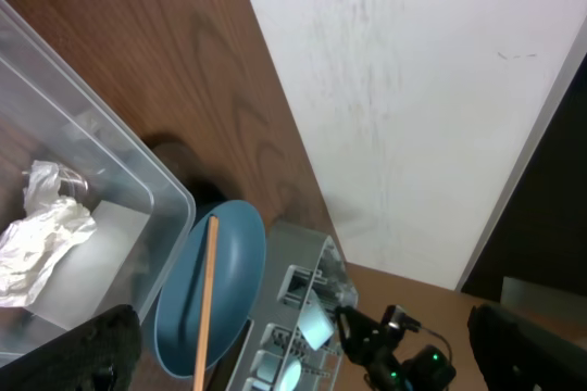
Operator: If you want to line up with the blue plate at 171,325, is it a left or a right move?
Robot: Left
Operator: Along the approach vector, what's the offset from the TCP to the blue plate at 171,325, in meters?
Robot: 0.228 m
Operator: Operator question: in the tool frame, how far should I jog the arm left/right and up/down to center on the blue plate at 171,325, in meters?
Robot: Left by 0.152 m, then down by 0.240 m
